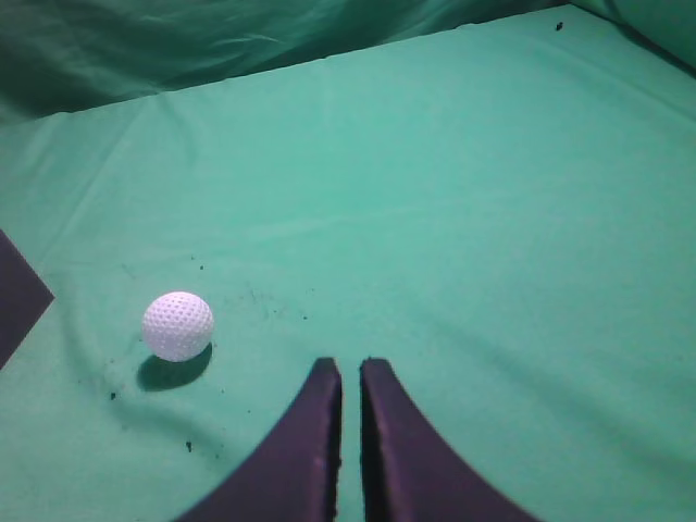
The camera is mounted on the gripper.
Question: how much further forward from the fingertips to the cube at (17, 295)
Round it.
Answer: 0.22 m

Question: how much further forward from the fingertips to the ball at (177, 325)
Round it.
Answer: 0.15 m

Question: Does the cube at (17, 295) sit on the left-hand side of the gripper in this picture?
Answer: yes

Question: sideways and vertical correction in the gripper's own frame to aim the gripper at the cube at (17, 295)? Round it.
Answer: left by 0.21 m and down by 0.11 m

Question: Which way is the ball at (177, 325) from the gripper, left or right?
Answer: left

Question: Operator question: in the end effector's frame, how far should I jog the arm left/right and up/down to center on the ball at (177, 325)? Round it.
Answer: left by 0.09 m and down by 0.09 m

